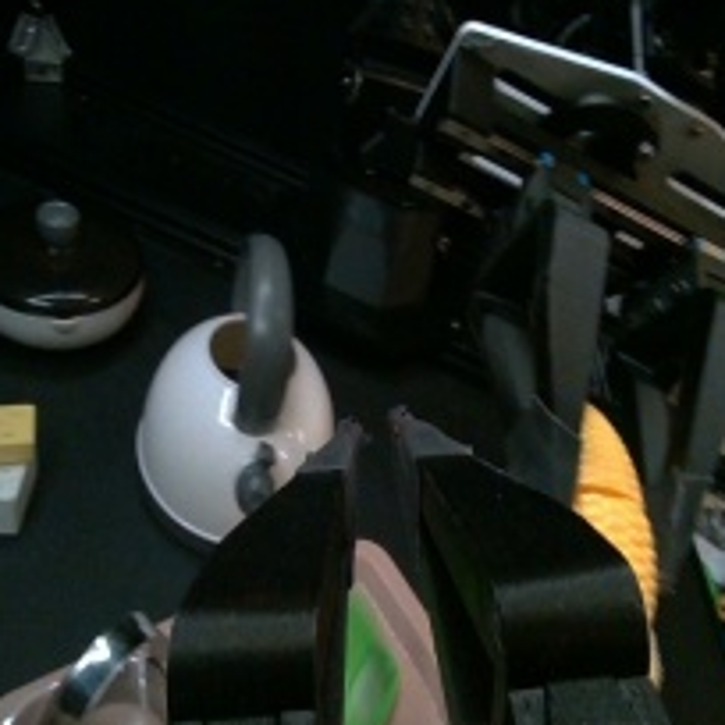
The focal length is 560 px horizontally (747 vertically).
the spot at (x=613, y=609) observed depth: 7.1 cm
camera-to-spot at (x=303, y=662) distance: 7.0 cm
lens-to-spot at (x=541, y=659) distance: 7.1 cm
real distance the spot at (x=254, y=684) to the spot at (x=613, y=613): 4.6 cm
